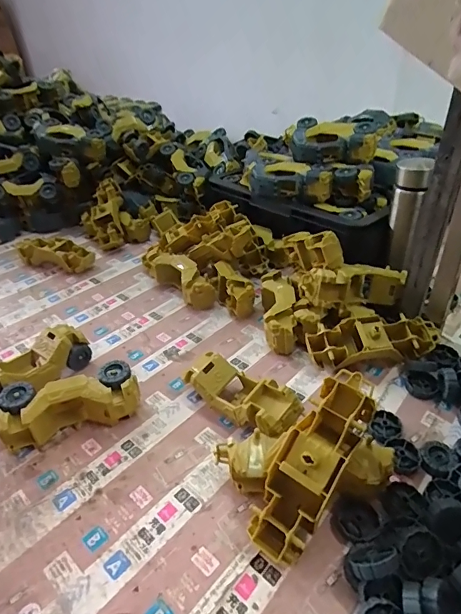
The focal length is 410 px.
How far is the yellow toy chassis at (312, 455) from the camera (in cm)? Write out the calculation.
Edge pixels: (357, 372), (262, 553)
Real span ~ 18.8 cm
Apparent span = sqrt((357 - 262)**2 + (553 - 372)**2) = 204 px
Depth = focal length * real span / apparent span = 410 * 18.8 / 204 = 37.8 cm
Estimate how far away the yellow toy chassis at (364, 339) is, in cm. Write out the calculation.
Edge pixels: (305, 347), (440, 333)
Real span ~ 18.2 cm
Apparent span = sqrt((440 - 305)**2 + (347 - 333)**2) = 136 px
Depth = focal length * real span / apparent span = 410 * 18.2 / 136 = 54.9 cm
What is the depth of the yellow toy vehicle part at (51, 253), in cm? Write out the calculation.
Edge pixels: (16, 245), (95, 261)
Real span ~ 16.5 cm
Apparent span = sqrt((95 - 16)**2 + (261 - 245)**2) = 81 px
Depth = focal length * real span / apparent span = 410 * 16.5 / 81 = 83.5 cm
